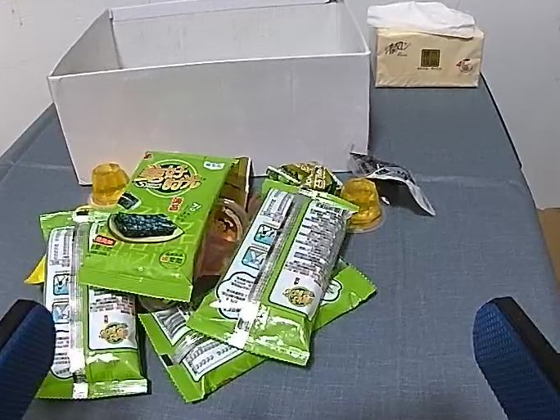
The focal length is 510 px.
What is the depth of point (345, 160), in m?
0.472
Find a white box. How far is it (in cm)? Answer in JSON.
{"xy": [267, 75], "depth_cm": 42.0}
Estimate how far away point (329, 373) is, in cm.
30.1
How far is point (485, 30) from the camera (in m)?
0.702
